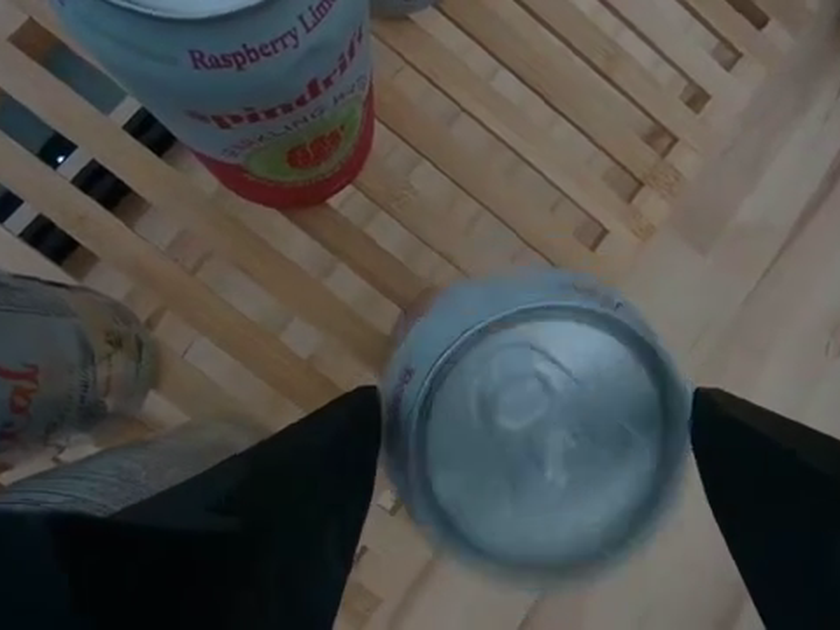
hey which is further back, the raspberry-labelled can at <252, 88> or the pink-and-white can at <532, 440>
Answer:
The raspberry-labelled can.
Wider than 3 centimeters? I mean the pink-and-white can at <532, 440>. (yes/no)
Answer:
Yes.
